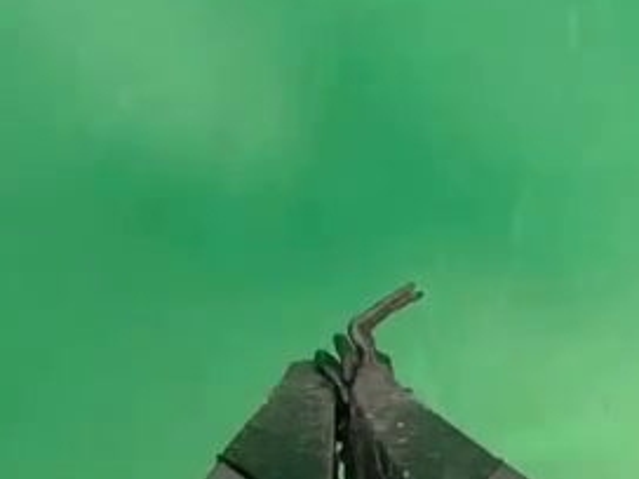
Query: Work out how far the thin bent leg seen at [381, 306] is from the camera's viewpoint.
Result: 16.0 cm.
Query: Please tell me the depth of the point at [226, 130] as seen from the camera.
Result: 15.4 cm.
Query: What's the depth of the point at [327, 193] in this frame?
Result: 15.6 cm.
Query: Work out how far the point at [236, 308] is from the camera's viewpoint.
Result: 16.1 cm.
